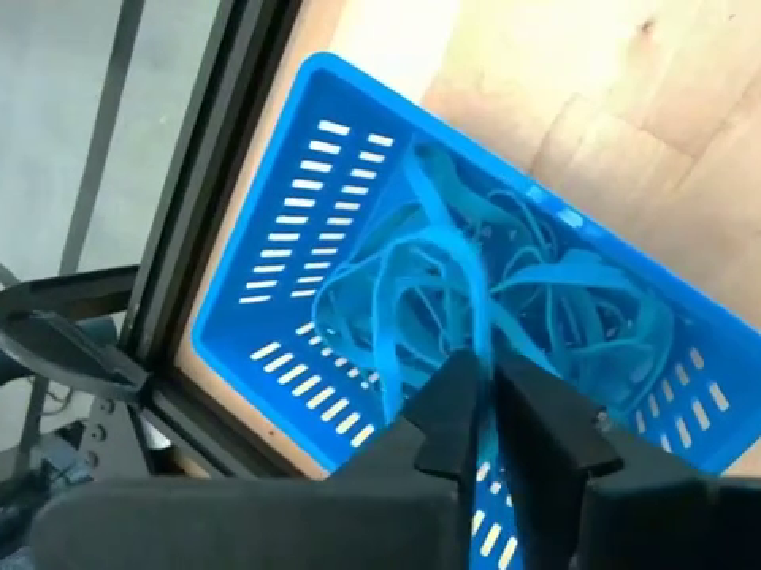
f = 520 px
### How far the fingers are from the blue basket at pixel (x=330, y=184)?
101 mm

